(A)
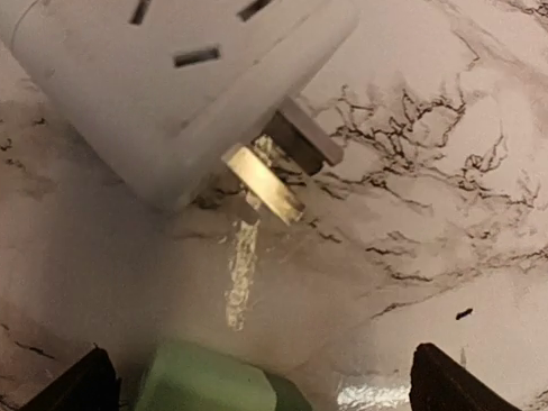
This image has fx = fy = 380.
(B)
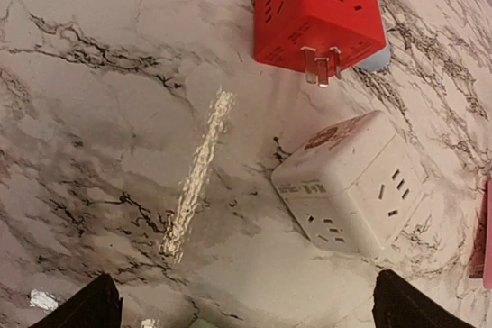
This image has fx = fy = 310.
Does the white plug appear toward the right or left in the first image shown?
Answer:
Left.
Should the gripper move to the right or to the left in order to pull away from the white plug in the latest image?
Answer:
Left.
